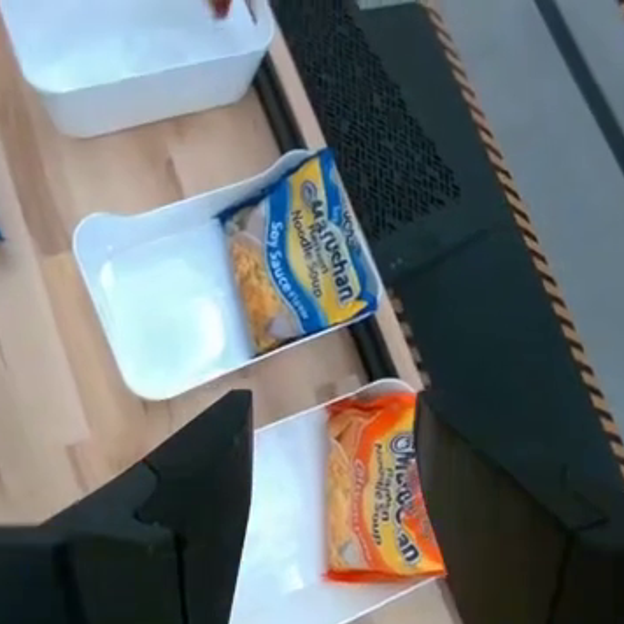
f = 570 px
In this image, the orange Maruchan packet at (382,549) sits on the gripper's right.
